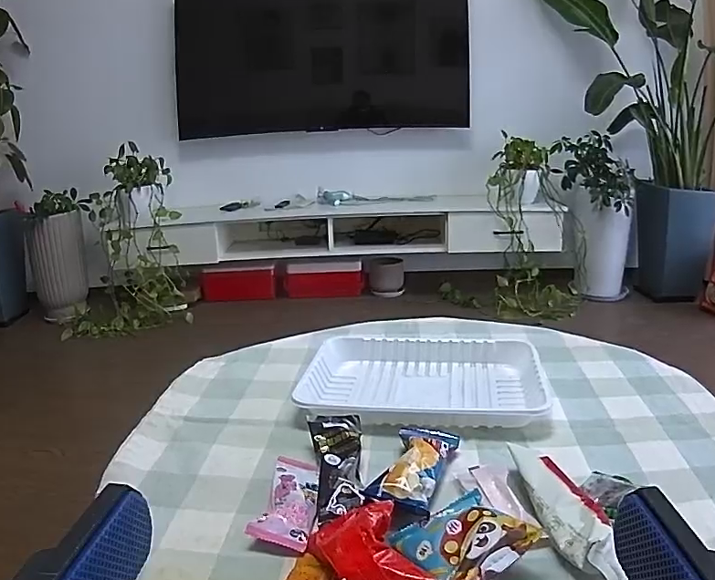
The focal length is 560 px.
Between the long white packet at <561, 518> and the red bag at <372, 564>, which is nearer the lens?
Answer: The red bag.
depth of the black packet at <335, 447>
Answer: About 52.9 cm.
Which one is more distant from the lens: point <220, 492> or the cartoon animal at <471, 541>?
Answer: Point <220, 492>.
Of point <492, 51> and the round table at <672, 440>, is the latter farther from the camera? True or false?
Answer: False.
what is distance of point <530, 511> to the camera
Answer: About 42.4 cm.
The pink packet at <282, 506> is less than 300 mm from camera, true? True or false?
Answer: False.
